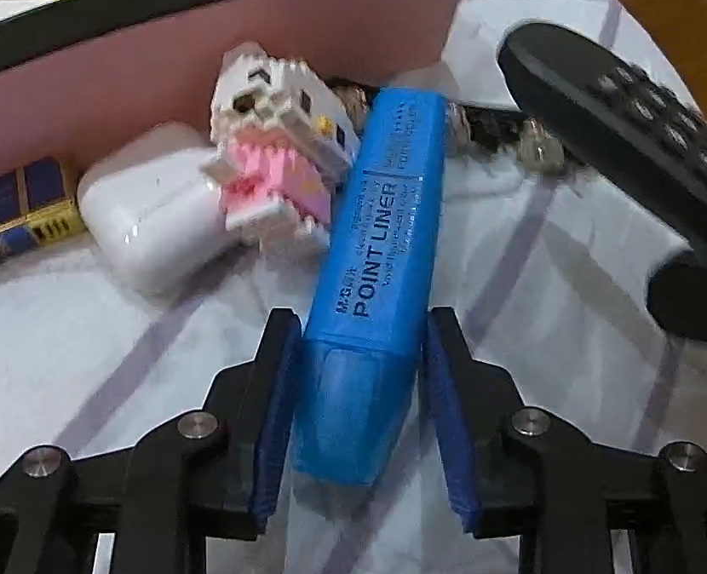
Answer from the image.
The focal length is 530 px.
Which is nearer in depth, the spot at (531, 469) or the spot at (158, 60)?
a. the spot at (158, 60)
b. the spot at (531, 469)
b. the spot at (531, 469)
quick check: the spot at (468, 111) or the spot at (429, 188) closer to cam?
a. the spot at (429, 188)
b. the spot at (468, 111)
a. the spot at (429, 188)
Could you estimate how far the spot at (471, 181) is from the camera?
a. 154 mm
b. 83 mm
a. 154 mm
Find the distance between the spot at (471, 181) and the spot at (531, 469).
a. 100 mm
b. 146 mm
a. 100 mm
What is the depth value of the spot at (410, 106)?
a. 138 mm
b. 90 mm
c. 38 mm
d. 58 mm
a. 138 mm
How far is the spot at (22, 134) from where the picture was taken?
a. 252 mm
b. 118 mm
b. 118 mm
